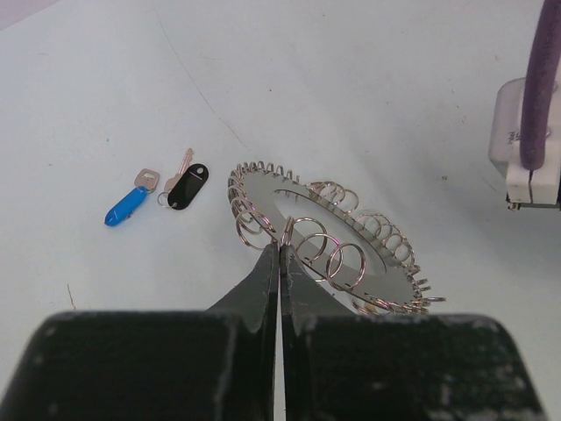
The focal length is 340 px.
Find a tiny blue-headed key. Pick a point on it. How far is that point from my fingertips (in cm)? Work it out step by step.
Where the fingertips would meet: at (279, 254), depth ≈ 14.9 cm
Tiny blue-headed key: at (146, 180), depth ≈ 32.6 cm
Ahead = object depth - fingertip depth = 32.6 - 14.9 = 17.7 cm
Right of the fingertips ≈ -12.9 cm
Down from the fingertips ≈ -4.9 cm
Total distance = sqrt(ahead^2 + right^2 + down^2) = sqrt(17.7^2 + (-12.9)^2 + (-4.9)^2) = 22.4 cm
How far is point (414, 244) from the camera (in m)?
0.269
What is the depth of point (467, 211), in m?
0.270
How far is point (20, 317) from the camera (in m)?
0.299
